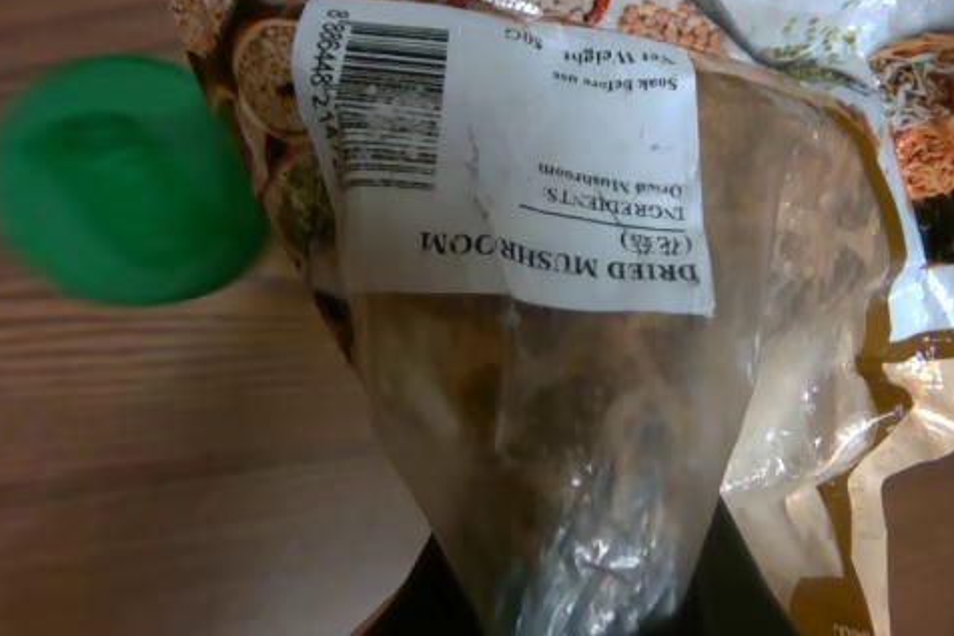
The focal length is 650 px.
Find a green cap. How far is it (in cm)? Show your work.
Location: (125, 207)
Opposite edges: (65, 67), (164, 302)
Size in the image = sqrt((164 - 65)^2 + (302 - 67)^2) = 255 px
Actual size: about 9.0 cm
Depth = focal length * actual size / size in the image = 650 * 9.0 / 255 = 22.9 cm
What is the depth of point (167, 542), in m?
0.249
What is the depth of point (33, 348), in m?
0.233
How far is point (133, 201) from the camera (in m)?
0.239
